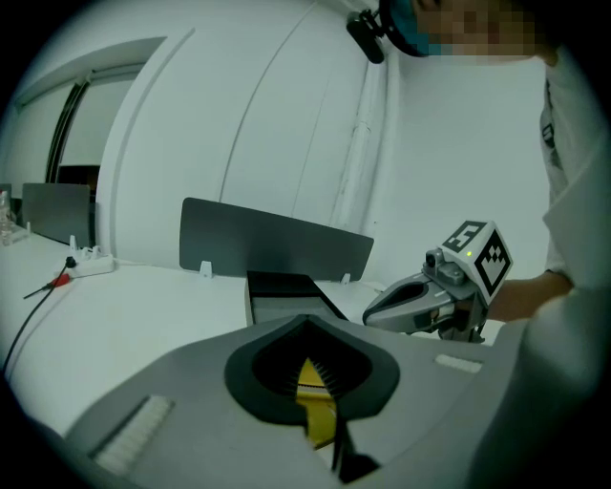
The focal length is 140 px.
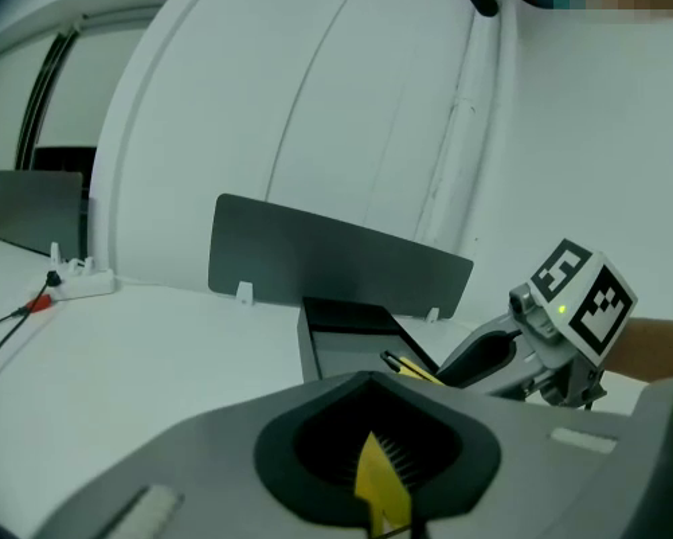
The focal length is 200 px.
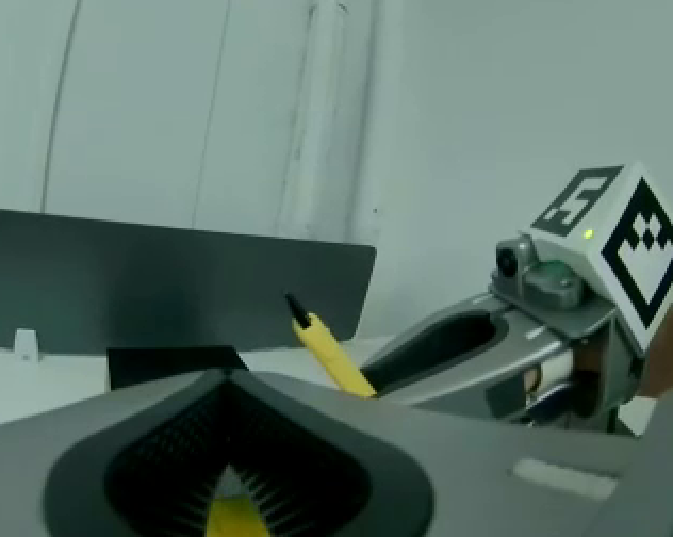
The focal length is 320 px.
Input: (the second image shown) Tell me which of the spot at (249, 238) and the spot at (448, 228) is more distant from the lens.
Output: The spot at (448, 228)
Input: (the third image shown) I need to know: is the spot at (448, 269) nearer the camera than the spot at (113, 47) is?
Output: No
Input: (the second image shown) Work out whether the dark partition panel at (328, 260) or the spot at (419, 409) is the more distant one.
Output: The dark partition panel at (328, 260)
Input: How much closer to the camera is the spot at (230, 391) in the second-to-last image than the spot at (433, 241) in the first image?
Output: 37.7 centimeters
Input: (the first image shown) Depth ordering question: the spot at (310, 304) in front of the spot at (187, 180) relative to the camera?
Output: Yes
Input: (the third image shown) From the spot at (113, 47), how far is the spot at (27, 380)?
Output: Roughly 61.0 centimeters
